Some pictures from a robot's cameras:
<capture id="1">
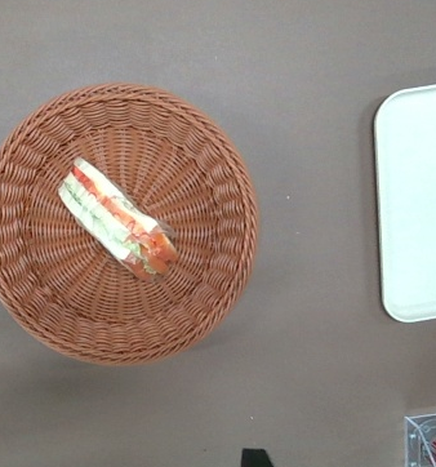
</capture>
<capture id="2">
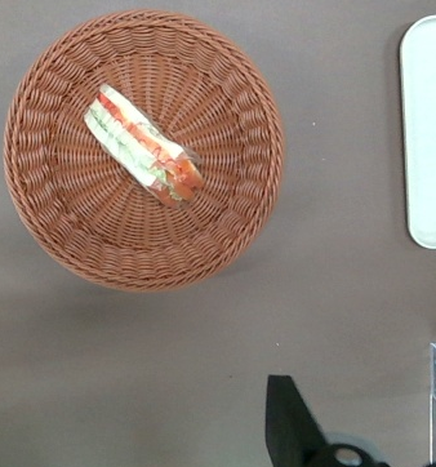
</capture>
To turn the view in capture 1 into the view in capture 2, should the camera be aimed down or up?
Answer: Down.
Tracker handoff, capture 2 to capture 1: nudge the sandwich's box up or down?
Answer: Down.
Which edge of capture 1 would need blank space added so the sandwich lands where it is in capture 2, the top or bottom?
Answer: Bottom.
